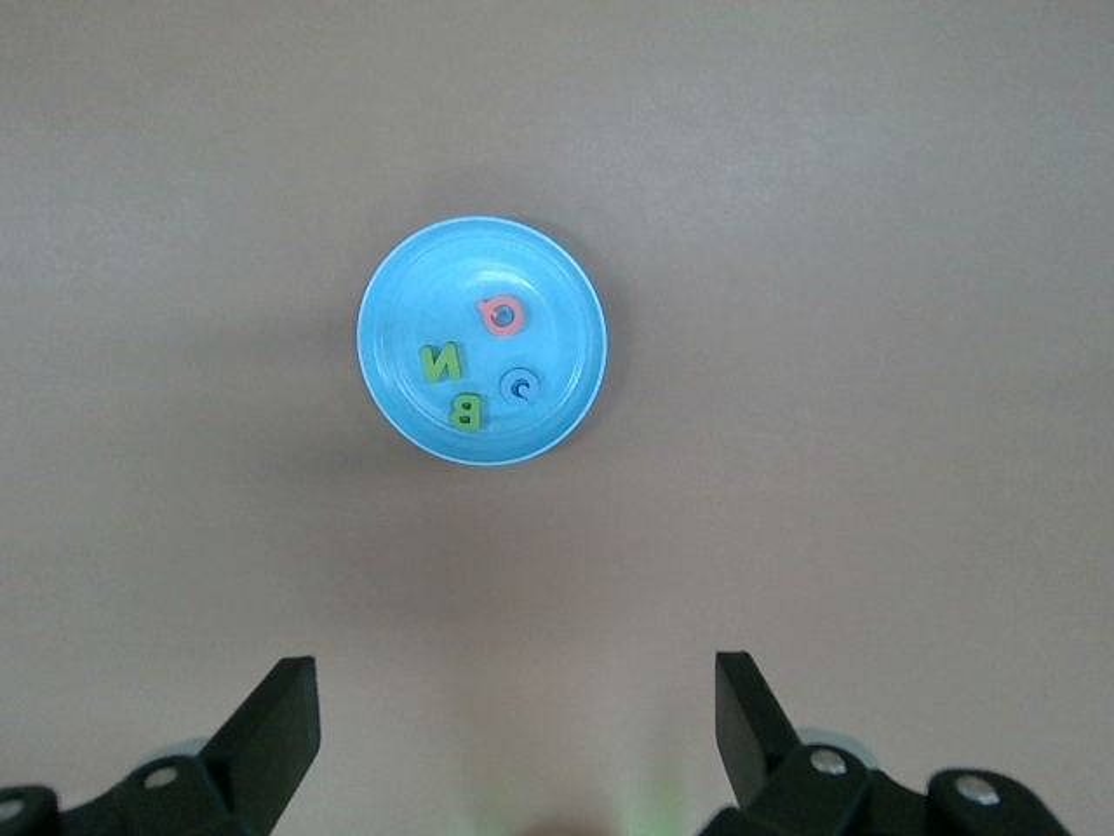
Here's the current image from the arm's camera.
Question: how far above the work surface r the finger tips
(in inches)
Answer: 16.1

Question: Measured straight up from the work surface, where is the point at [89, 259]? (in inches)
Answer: 0.0

